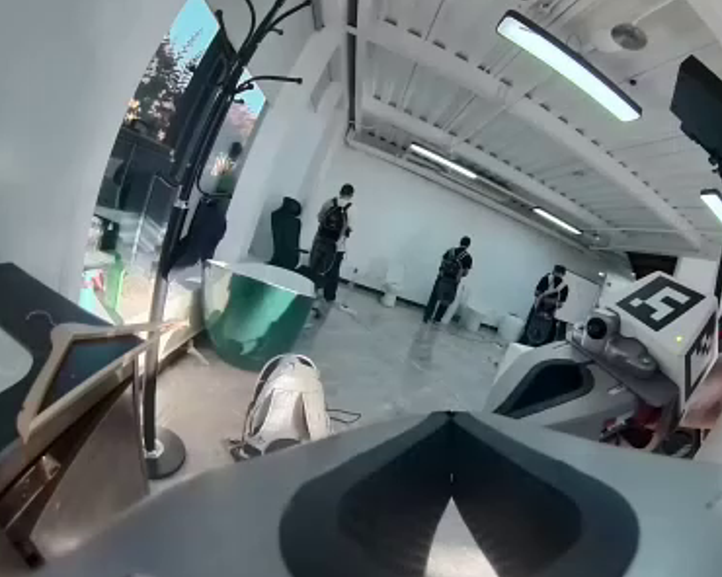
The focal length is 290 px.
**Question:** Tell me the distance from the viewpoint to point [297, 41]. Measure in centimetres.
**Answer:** ~192.7 centimetres

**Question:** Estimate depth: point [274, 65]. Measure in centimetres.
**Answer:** ~185.7 centimetres

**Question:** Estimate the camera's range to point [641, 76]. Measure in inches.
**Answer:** ~43.8 inches

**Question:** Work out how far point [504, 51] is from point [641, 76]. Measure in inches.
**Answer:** ~42.6 inches

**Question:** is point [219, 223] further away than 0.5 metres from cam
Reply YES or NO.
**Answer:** YES

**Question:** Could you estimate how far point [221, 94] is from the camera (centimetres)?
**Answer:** ~82.3 centimetres

